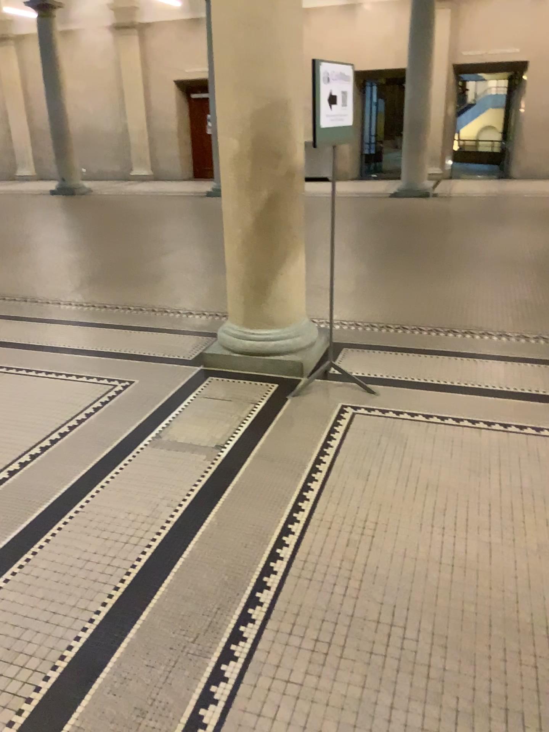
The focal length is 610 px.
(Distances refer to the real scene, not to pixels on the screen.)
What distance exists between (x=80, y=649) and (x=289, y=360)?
2383 millimetres

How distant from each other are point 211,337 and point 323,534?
2394mm

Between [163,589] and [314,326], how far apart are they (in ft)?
9.15

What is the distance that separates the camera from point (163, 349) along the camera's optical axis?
4.44 meters

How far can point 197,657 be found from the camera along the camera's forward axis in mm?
1888

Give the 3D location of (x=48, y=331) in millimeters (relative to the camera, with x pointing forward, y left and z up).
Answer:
(4832, 1793, 210)

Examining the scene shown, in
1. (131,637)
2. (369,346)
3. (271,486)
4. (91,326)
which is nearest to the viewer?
(131,637)

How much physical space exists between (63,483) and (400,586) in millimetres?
1601

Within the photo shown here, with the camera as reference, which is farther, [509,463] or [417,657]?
[509,463]

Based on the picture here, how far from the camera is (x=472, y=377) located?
3791mm

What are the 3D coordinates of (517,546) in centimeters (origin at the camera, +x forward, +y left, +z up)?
(233, -94, -72)

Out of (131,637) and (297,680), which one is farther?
(131,637)

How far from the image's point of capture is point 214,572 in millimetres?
2248

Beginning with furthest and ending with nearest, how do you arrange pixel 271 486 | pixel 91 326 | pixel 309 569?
pixel 91 326 → pixel 271 486 → pixel 309 569

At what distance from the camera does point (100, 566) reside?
2.28 m

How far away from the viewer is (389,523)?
2486mm

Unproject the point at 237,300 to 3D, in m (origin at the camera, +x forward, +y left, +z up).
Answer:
(3.99, 0.24, 0.38)

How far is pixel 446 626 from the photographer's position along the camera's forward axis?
1979 mm

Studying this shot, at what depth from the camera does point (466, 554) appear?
230cm

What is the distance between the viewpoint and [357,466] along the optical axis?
2.90 meters

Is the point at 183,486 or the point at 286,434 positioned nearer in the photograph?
the point at 183,486

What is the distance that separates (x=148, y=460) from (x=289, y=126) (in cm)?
213

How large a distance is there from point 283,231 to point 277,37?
110cm
